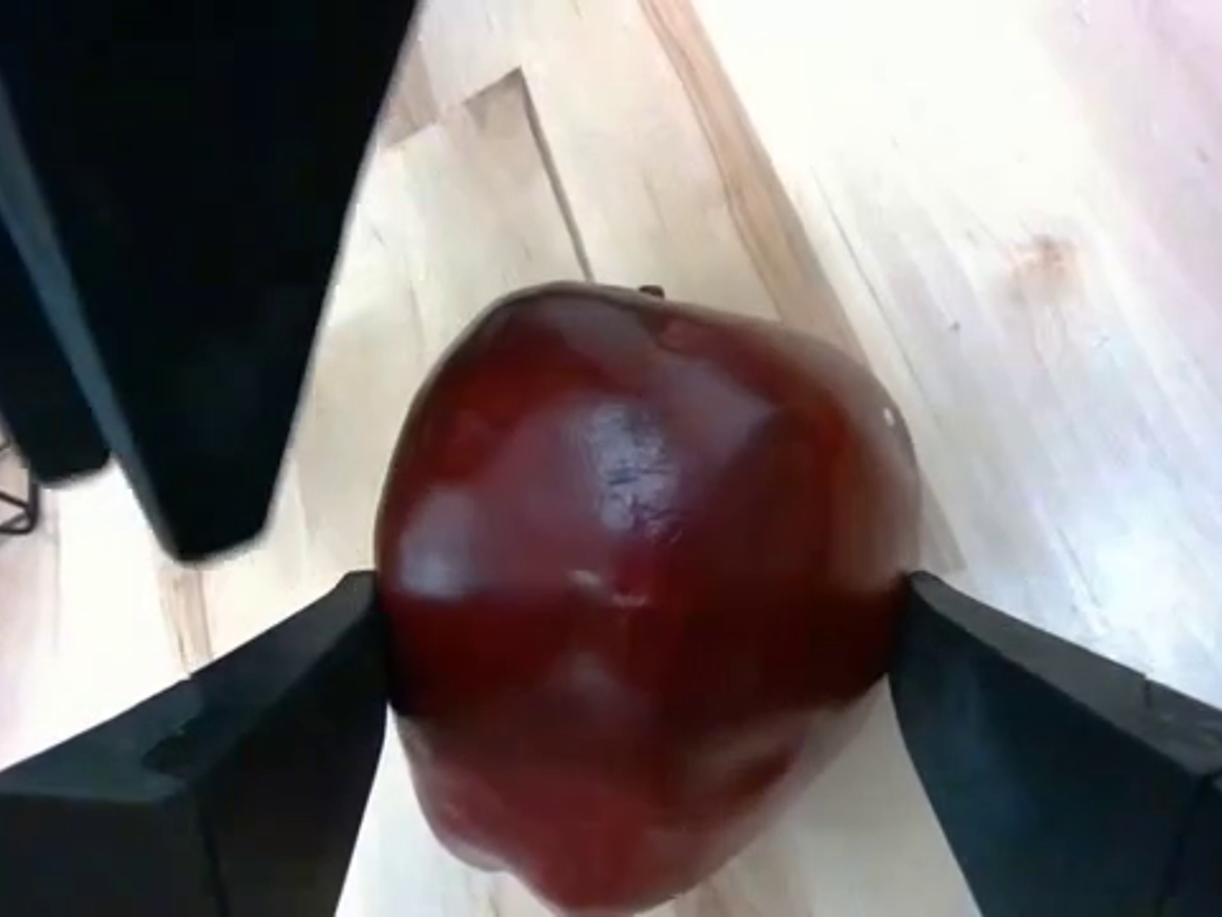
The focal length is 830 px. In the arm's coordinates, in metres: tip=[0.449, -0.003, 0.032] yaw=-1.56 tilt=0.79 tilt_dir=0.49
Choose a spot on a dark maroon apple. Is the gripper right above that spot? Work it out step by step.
Dark maroon apple: at (635, 587)
Where the gripper would land: (643, 609)
Error right in the image: about 0.008 m
Error up in the image: about -0.001 m
Image right, in the arm's axes = (cos(yaw), sin(yaw)) = (cos(-1.56), sin(-1.56)) = (0.011, -1.000)
Image up, in the arm's axes = (-sin(yaw), cos(yaw)) = (1.000, 0.011)
Move = error right * image right + error up * image up = 0.008 * (0.011, -1.000) + (-0.001) * (1.000, 0.011) = (-0.001, -0.008) m
Goal = tip + move = (0.449, -0.003) + (-0.001, -0.008) = (0.448, -0.011) m
Distance to move = sqrt((-0.001)^2 + (-0.008)^2) = 0.008 m
Lined up (within 0.02 m)? 0.008 < 0.02, so yes
